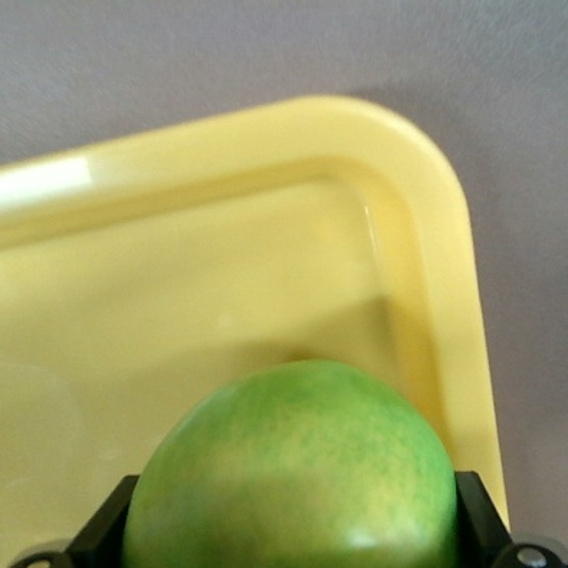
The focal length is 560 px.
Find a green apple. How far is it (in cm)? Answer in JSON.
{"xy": [298, 498], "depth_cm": 11.0}
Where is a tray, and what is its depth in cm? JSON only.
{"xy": [68, 296], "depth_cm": 17.2}
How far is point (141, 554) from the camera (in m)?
0.113
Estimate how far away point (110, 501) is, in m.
0.133
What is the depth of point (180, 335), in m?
0.178
